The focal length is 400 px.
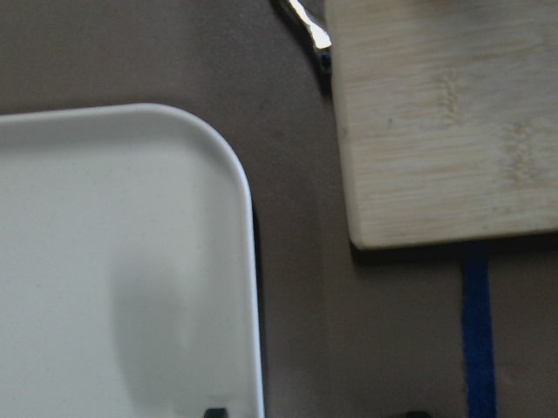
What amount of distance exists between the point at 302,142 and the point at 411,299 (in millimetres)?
66

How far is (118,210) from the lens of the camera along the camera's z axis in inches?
5.75

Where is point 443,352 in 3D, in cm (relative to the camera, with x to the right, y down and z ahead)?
(5.6, 5.0, 13.9)

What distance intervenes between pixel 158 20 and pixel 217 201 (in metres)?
0.067

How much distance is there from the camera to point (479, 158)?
120mm

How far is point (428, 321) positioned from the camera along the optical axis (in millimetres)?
139

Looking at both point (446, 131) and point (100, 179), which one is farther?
point (100, 179)

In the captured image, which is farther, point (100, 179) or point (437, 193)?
point (100, 179)

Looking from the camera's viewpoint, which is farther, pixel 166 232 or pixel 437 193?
pixel 166 232

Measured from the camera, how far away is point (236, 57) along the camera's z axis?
0.140 metres

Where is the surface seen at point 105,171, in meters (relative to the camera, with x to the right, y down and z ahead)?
(-0.063, -0.013, 0.146)

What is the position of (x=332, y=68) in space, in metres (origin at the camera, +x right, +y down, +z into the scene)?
(0.016, -0.043, 0.125)

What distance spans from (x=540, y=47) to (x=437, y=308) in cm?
8.7

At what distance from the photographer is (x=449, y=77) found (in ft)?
0.393

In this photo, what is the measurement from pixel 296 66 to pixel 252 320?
0.289ft

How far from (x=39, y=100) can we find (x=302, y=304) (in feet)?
0.396

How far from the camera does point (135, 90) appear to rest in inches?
5.66

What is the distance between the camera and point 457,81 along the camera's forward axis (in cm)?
11.9

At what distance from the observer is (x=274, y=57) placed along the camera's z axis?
0.139m

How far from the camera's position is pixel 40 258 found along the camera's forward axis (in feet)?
0.489

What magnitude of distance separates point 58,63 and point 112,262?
75 mm
